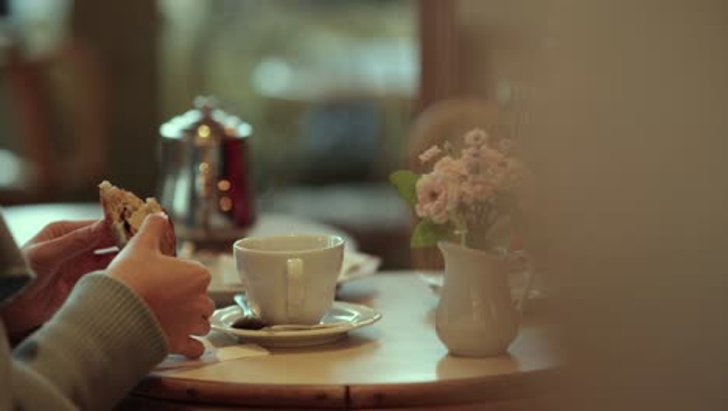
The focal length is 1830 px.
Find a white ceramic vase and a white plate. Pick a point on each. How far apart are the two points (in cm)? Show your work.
White ceramic vase: at (476, 302), depth ~ 158.1 cm
White plate: at (299, 337), depth ~ 161.7 cm
Gap across the image ~ 15.8 cm
Depth gap = 161.7 - 158.1 = 3.6 cm
Total distance = sqrt(gap across the image**2 + depth gap**2) = sqrt(15.8**2 + 3.6**2) = 16.2 cm
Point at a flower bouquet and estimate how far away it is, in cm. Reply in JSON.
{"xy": [465, 193], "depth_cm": 156.4}
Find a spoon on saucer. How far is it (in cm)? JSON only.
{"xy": [277, 327], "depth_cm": 163.1}
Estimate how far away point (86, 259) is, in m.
1.69
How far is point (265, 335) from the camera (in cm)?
161.6
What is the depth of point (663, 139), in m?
1.15
